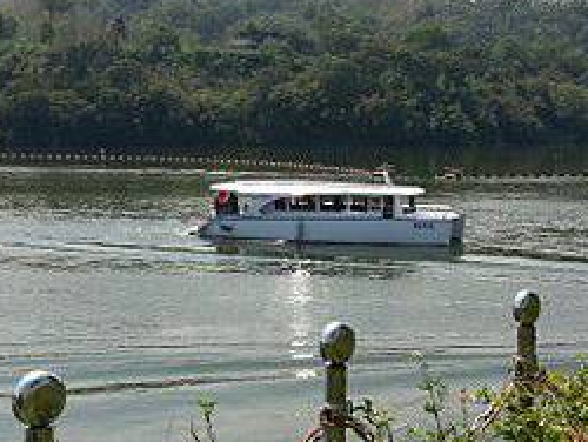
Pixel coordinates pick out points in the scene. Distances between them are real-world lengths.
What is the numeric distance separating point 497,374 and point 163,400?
5.02 m

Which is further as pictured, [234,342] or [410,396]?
[234,342]

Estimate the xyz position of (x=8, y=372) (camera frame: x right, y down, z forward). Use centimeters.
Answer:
(-419, 223, 1816)

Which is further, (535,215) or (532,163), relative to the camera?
(532,163)

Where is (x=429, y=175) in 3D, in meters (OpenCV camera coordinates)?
(7.74, -2.62, 69.60)

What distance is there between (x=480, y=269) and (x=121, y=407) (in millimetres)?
16792

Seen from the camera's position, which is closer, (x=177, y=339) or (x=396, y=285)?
(x=177, y=339)

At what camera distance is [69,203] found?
4850 cm

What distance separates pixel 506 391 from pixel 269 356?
1507 centimetres

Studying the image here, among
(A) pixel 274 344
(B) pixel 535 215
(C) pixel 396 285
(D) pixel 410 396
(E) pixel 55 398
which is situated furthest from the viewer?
(B) pixel 535 215

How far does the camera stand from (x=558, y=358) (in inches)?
753

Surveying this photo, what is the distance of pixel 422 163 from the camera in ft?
260

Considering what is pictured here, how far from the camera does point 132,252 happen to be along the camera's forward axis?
33742 mm

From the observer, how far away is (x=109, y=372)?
18323 millimetres

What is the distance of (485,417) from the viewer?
18.3ft

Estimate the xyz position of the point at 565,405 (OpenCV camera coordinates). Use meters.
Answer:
(1.04, 0.71, 4.66)

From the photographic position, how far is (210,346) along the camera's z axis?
20.5 meters

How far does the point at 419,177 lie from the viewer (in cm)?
6794

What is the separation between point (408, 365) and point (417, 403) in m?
3.10

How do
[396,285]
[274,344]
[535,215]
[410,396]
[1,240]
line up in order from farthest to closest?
[535,215], [1,240], [396,285], [274,344], [410,396]

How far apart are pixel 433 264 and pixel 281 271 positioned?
426cm

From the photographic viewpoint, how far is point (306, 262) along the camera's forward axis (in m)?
33.4

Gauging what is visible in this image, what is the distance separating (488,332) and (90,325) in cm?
726
